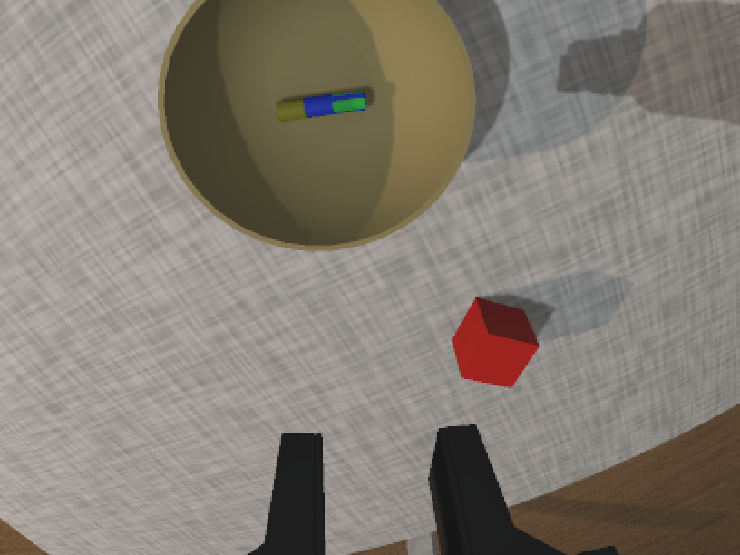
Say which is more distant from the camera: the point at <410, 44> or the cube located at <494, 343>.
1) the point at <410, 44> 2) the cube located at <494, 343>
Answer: 2)
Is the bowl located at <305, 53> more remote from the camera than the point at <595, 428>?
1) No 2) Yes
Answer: 1)
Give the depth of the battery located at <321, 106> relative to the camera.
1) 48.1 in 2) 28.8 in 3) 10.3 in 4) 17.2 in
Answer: 3)
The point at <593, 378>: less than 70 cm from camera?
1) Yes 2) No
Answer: 1)
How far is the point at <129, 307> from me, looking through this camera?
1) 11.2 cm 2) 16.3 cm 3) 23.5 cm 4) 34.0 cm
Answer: 4)
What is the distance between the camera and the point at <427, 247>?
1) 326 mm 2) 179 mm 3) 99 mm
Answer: 1)
